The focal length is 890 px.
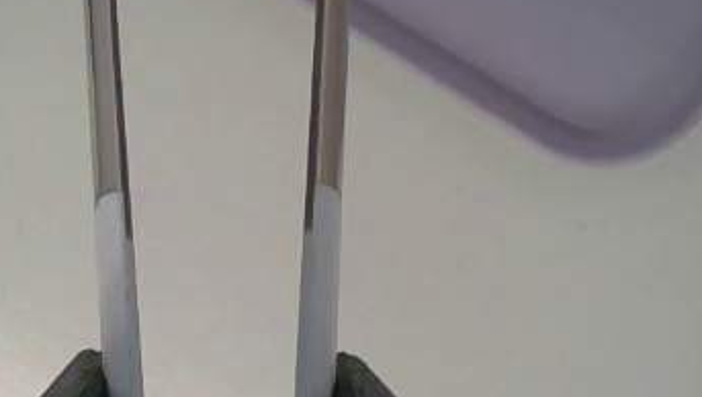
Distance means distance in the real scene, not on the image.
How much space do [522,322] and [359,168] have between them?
74 millimetres

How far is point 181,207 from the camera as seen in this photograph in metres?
0.296

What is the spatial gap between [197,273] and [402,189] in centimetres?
7.4

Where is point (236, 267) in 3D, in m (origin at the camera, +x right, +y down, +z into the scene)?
(-0.040, 0.023, 0.298)

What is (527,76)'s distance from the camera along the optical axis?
0.951 feet

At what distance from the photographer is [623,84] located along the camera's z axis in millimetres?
290

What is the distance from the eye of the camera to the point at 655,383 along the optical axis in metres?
0.301

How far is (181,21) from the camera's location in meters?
0.290

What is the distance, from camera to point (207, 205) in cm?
29.6

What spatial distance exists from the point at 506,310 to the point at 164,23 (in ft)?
0.482

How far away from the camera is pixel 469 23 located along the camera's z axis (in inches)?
11.35

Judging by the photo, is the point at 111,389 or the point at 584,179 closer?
the point at 111,389

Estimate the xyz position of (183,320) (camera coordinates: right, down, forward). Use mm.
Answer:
(-59, 42, 301)

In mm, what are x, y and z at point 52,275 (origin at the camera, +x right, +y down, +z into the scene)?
(-105, 27, 299)

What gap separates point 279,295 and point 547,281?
88mm

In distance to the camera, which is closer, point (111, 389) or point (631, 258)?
point (111, 389)

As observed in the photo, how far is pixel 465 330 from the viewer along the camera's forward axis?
0.983ft

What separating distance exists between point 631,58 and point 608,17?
14 mm

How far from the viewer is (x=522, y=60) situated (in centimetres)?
28.9

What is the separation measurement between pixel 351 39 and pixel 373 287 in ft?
0.267
